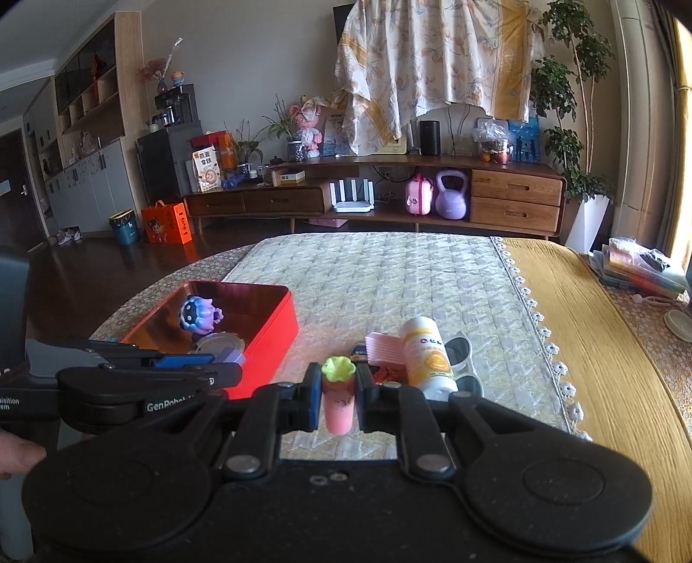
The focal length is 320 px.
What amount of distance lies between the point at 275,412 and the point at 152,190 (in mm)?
2831

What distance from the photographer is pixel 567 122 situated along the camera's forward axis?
4.021 feet

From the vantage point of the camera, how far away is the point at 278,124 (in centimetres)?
186.9

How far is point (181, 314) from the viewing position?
39.8 centimetres

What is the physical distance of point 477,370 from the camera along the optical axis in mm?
331

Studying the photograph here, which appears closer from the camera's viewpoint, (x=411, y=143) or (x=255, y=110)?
(x=411, y=143)

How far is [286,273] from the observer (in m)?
0.57

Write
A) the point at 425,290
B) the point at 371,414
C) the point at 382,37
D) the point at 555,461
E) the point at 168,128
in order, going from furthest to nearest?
the point at 168,128
the point at 382,37
the point at 425,290
the point at 371,414
the point at 555,461

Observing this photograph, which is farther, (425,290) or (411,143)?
(411,143)

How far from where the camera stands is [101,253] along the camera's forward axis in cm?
242.9

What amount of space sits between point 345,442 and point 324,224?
1.93 m

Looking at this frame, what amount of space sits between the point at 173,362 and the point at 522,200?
5.524 ft

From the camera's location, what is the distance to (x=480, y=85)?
132.0 centimetres

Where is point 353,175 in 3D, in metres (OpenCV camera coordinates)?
(0.081, -0.721, 1.853)

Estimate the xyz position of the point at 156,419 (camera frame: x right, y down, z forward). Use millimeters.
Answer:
(-47, 32, 69)

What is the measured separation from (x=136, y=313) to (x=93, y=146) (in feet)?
11.40

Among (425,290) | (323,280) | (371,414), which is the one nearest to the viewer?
(371,414)

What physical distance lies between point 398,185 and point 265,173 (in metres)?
0.84

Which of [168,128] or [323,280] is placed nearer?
[323,280]

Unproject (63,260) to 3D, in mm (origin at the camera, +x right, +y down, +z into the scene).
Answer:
(-2988, -374, 2522)

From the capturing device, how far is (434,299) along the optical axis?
0.46 m

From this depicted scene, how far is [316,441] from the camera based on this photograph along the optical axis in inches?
10.91

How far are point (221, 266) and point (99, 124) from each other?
3324 mm
